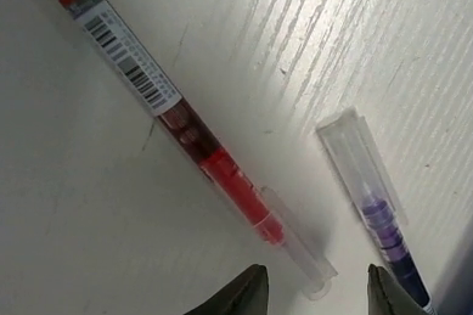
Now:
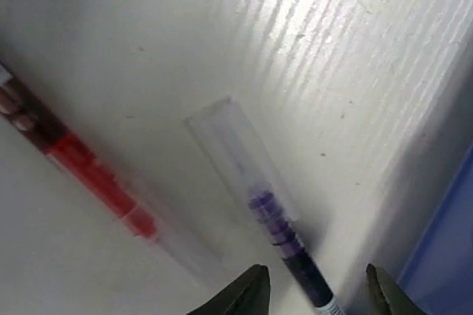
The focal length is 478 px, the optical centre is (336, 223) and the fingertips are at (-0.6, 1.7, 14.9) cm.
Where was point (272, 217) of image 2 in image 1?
[384, 224]
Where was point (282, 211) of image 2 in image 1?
[393, 217]
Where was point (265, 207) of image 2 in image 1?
[380, 214]
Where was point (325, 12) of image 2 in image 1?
[438, 37]
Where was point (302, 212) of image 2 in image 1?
[408, 218]
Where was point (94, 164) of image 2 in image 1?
[237, 175]
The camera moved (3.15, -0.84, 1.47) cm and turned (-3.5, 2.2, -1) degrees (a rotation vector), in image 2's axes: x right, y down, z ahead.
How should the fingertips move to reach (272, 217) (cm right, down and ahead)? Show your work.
Match in image 1: (384, 224)
Lens distortion: small
With the camera's turn undone = (384, 224) rotated by (3.5, -2.2, 1) degrees = (366, 195)
Parallax in x = 366 - 272 = 94 px
Pixels from centre = 366 - 336 = 30 px
Depth = (focal length · move right - pixels from centre · move ahead) / parallax = (478 · 3.15 - 30 · 1.47) / 94 = (1505.7 - 44.1) / 94 = 1461.6 / 94 = 15.5 cm
Right of the camera = (x - centre x) · depth / focal length = (272 - 336) · 15.5 / 478 = -2.1 cm
Down from the camera = (y - centre y) · depth / focal length = (217 - 223) · 15.5 / 478 = -0.2 cm
From the fingertips = (right, down, depth) - fingertips = (-2.1, -0.2, 15.5) - (-0.6, 1.7, 14.9) = (-1.5, -1.9, 0.6) cm
Would closing now pinch that exact spot? no
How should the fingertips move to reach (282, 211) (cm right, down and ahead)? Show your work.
Match in image 1: (393, 217)
Lens distortion: small
With the camera's turn undone = (393, 217) rotated by (3.5, -2.2, 1) degrees = (375, 189)
Parallax in x = 375 - 282 = 93 px
Pixels from centre = 375 - 336 = 39 px
Depth = (focal length · move right - pixels from centre · move ahead) / parallax = (478 · 3.15 - 39 · 1.47) / 93 = (1505.7 - 57.33) / 93 = 1448.37 / 93 = 15.6 cm
Right of the camera = (x - centre x) · depth / focal length = (282 - 336) · 15.6 / 478 = -1.8 cm
Down from the camera = (y - centre y) · depth / focal length = (211 - 223) · 15.6 / 478 = -0.4 cm
From the fingertips = (right, down, depth) - fingertips = (-1.8, -0.4, 15.6) - (-0.6, 1.7, 14.9) = (-1.2, -2.1, 0.7) cm
Would closing now pinch that exact spot? no
